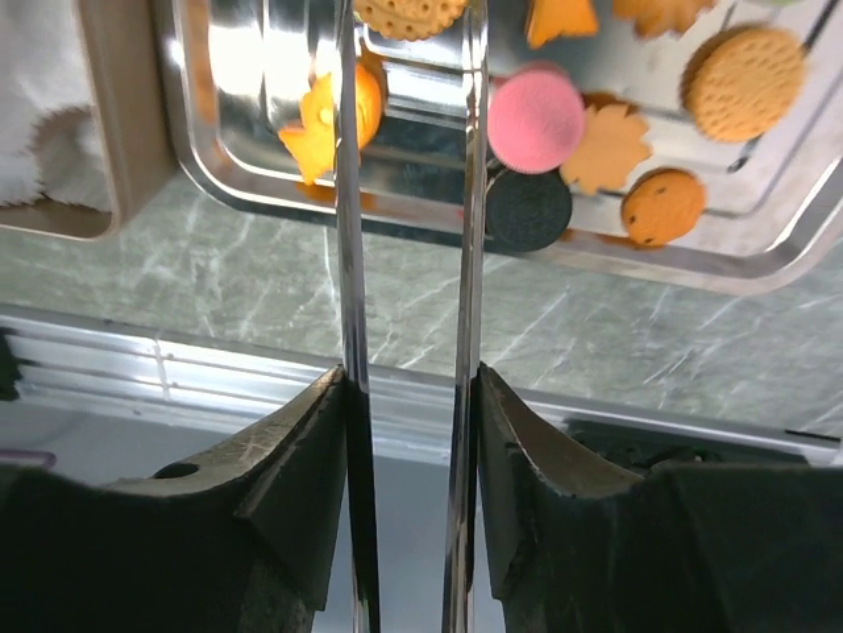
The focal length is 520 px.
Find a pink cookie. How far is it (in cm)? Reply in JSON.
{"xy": [536, 112], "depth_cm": 23.6}
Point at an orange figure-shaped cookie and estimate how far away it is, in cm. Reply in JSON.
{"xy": [557, 25], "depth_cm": 21.5}
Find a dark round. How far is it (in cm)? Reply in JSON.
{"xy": [528, 207], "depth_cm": 26.3}
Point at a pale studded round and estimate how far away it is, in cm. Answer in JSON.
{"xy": [744, 86], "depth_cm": 22.7}
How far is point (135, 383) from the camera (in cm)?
38.1
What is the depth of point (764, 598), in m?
0.03
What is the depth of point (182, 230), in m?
0.30
